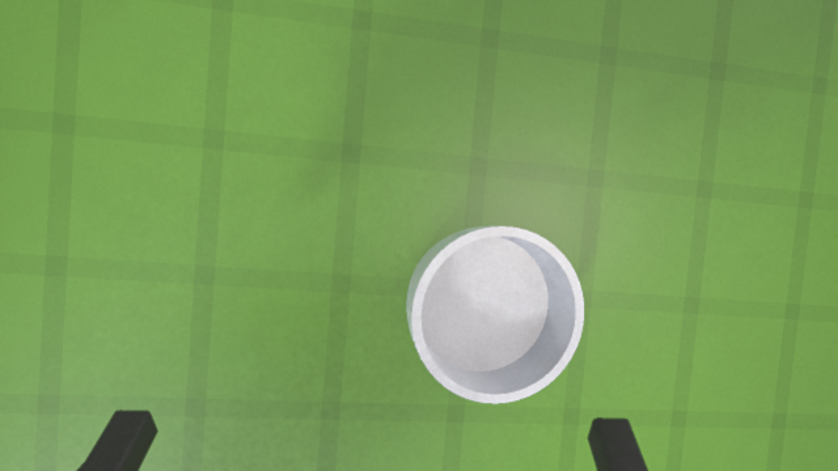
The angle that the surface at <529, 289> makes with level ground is 0 deg.
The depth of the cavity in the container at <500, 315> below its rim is 0.8 inches.
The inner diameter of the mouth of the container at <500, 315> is 2.0 inches.
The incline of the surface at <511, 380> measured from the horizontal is 87 deg.
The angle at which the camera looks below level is 80 deg.
